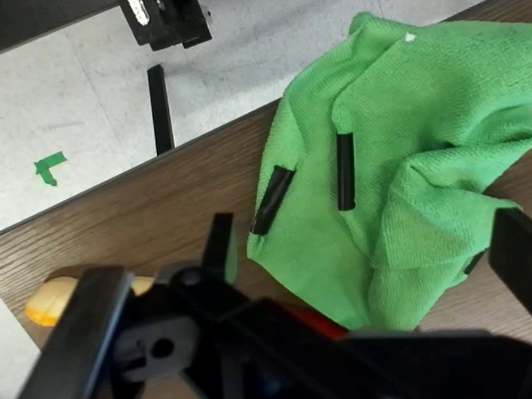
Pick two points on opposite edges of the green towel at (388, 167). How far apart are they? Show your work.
Physical size ≈ 20.4 cm
Edge pixels: (306, 302), (477, 22)
Size in pixels = √((477 - 306)² + (302 - 22)²) = 328 px
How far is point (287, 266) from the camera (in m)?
0.323
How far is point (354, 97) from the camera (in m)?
0.278
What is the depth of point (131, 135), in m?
1.035
